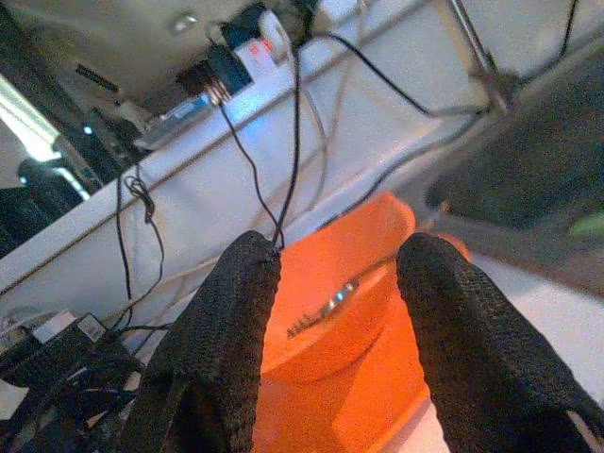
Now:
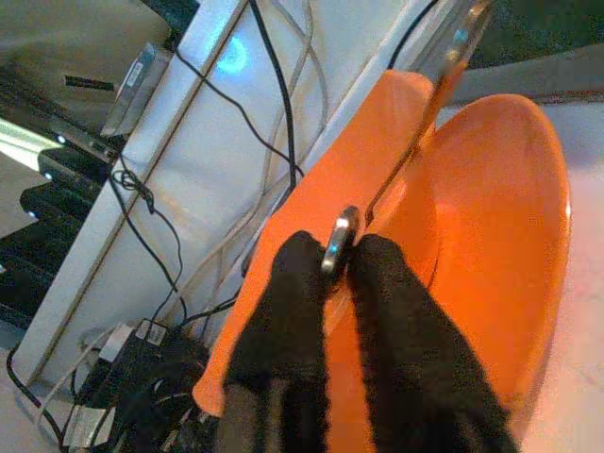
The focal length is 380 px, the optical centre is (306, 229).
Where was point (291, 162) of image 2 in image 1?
[278, 226]
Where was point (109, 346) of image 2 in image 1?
[47, 327]
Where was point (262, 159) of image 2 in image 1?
[254, 213]
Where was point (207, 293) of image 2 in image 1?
[156, 309]
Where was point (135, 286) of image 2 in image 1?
[92, 280]
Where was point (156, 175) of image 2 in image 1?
[160, 190]
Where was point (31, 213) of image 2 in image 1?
[23, 180]
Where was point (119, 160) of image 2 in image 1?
[134, 168]
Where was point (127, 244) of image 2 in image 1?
[104, 240]
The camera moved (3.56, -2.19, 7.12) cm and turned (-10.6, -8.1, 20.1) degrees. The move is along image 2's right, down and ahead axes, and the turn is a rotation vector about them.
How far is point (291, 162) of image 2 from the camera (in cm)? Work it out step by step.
In image 1: (278, 226)
Lens distortion: small
Without the rotation = (278, 226) rotated by (10.6, 8.1, -20.1) degrees = (319, 157)
Parallax in x = 319 - 291 = 28 px
Pixels from centre = 319 - 306 = 13 px
Depth = (focal length * move right - pixels from centre * move ahead) / parallax = (380 * 3.56 - 13 * 7.12) / 28 = (1352.8 - 92.56) / 28 = 1260.24 / 28 = 45.0 cm
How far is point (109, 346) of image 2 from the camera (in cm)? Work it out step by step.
In image 1: (47, 327)
Lens distortion: small
Without the rotation = (47, 327) rotated by (10.6, 8.1, -20.1) degrees = (159, 316)
Parallax in x = 159 - 109 = 50 px
Pixels from centre = 159 - 306 = -147 px
Depth = (focal length * move right - pixels from centre * move ahead) / parallax = (380 * 3.56 - (-147) * 7.12) / 50 = (1352.8 - (-1046.64)) / 50 = 2399.44 / 50 = 48.0 cm
